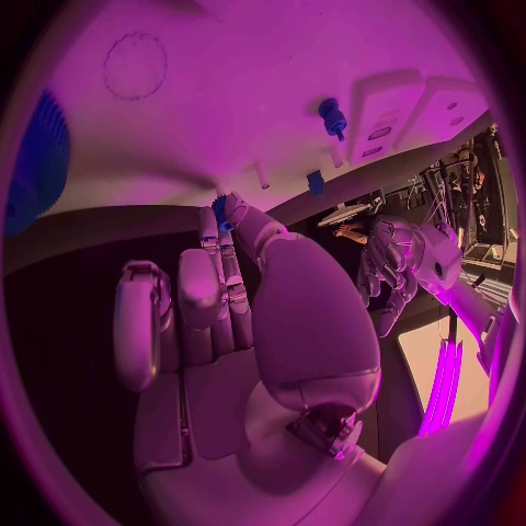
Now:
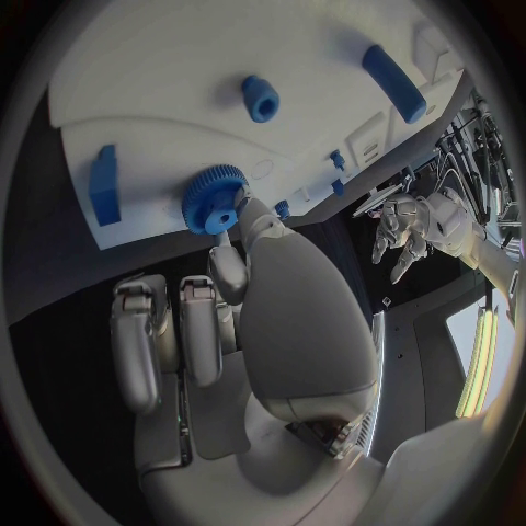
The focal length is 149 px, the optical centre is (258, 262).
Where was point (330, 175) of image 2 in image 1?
[308, 160]
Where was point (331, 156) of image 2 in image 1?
[322, 108]
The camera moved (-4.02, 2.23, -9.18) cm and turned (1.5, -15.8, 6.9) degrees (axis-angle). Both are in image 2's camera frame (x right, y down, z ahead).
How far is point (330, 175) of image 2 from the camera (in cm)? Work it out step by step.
Match in image 1: (308, 160)
Lens distortion: too large to triangulate
Depth by eye ≈ 20.9 cm
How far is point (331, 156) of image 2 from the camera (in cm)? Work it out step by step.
Match in image 1: (322, 108)
Lens distortion: too large to triangulate
Depth by eye ≈ 15.0 cm
